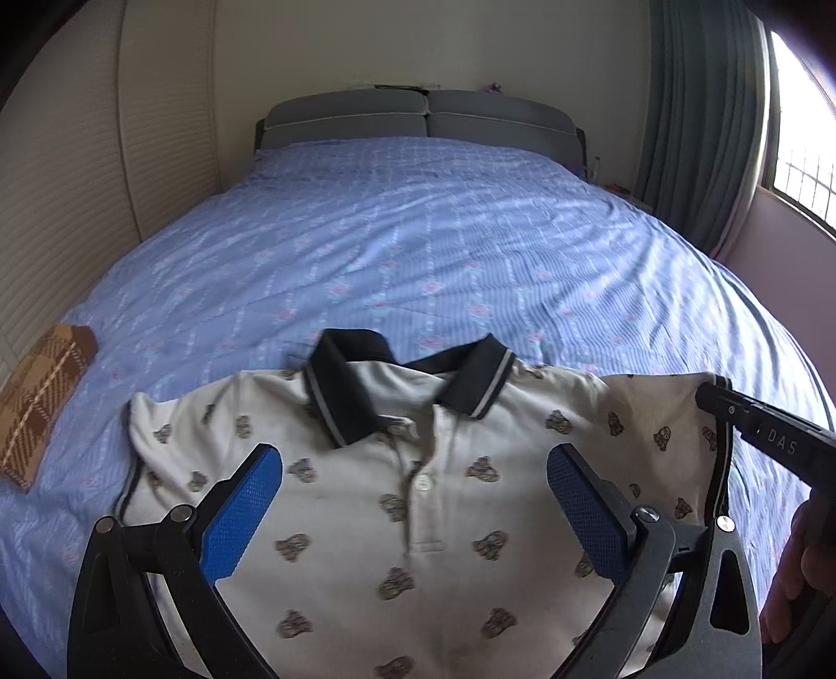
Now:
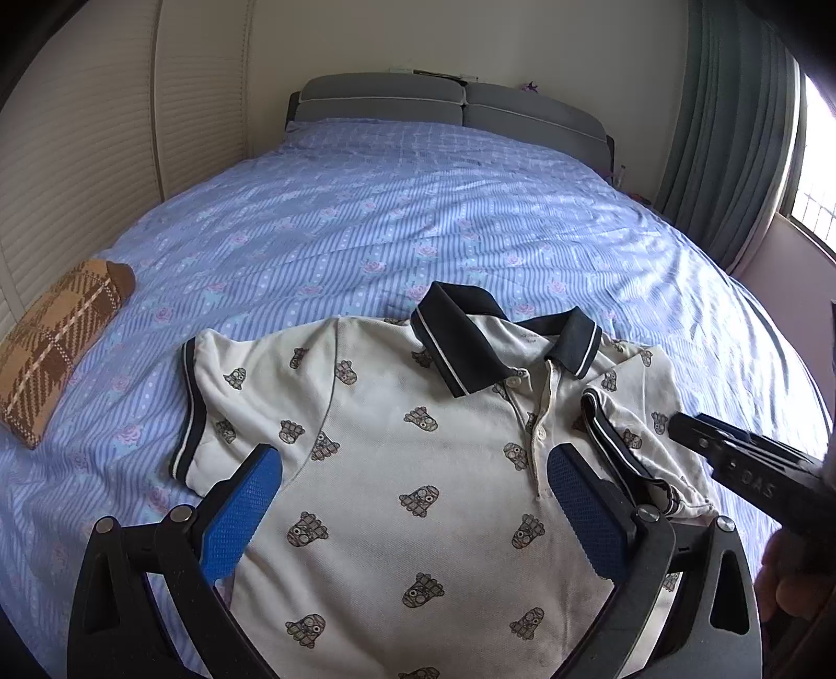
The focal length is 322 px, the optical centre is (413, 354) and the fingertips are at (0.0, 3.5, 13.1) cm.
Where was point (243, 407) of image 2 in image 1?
[164, 460]
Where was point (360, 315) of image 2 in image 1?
[262, 369]
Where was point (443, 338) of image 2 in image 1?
[326, 389]
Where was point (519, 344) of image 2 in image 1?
[405, 389]
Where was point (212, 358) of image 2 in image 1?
[142, 418]
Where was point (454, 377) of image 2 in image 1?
[331, 429]
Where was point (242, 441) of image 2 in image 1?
[165, 489]
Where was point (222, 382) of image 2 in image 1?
[150, 438]
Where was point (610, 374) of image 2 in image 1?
[523, 407]
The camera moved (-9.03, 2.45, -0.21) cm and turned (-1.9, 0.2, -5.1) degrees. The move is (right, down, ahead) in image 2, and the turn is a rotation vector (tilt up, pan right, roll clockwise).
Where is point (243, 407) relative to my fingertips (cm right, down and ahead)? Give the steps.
Match in image 1: (164, 460)
Lens distortion: too large to triangulate
Estimated depth: about 18.8 cm
Right of the camera: about -11.1 cm
Down from the camera: about 3.5 cm
Offset = (right, down, depth) - fingertips = (-11.1, 3.5, 18.8) - (0.0, 3.5, 13.1) = (-11.1, 0.0, 5.7) cm
Between the fingers? no
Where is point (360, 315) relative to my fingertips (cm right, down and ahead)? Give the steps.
Match in image 1: (262, 369)
Lens distortion: too large to triangulate
Estimated depth: about 26.2 cm
Right of the camera = (x - centre x) * depth / focal length = (360 - 413) * 26.2 / 322 = -4.3 cm
Down from the camera = (y - centre y) * depth / focal length = (315 - 354) * 26.2 / 322 = -3.2 cm
Offset = (right, down, depth) - fingertips = (-4.3, -3.2, 26.2) - (0.0, 3.5, 13.1) = (-4.3, -6.7, 13.1) cm
Between the fingers? no
